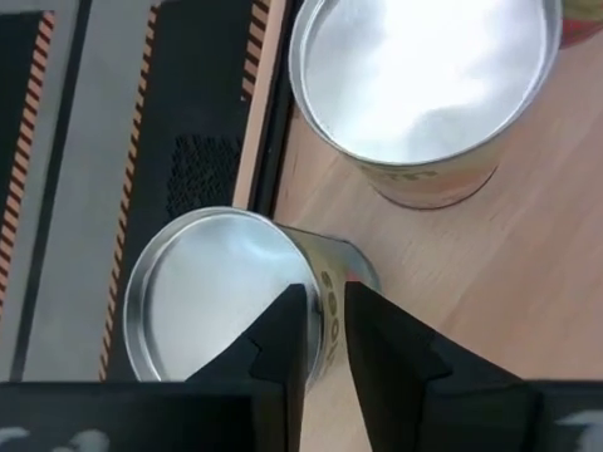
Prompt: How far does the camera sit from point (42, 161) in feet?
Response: 5.5 ft.

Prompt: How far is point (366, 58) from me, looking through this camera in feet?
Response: 0.4 ft.

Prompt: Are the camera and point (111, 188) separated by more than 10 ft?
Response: No.

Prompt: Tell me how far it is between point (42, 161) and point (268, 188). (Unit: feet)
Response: 6.0 ft.

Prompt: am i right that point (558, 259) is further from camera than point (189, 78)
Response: No.

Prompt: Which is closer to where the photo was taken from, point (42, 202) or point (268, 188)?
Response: Point (268, 188).

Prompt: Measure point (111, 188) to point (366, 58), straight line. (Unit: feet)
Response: 5.3 ft.

